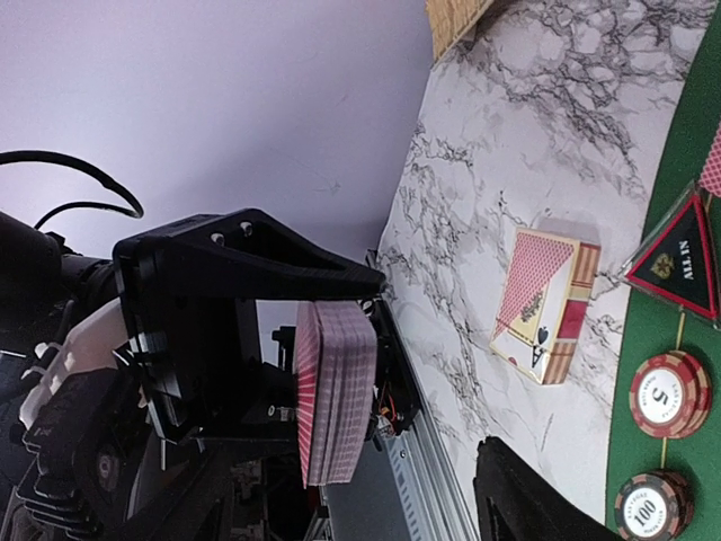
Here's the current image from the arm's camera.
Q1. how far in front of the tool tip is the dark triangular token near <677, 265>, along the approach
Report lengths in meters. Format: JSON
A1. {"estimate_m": 0.064}

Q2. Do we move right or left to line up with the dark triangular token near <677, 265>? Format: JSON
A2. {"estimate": "right"}

